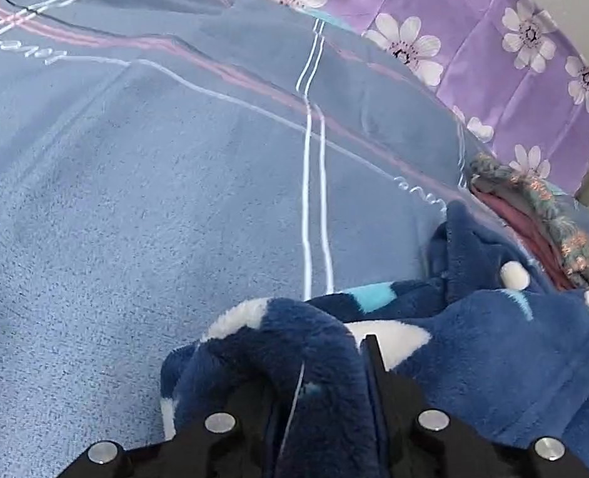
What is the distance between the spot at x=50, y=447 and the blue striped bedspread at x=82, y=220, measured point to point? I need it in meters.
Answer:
0.102
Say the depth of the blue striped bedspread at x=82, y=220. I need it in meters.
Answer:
0.161
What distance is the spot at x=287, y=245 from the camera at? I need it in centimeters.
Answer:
21.5
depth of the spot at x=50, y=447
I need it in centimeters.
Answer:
9.8
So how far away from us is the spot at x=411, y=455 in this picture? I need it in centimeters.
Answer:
6.7
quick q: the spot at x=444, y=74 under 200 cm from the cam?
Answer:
Yes
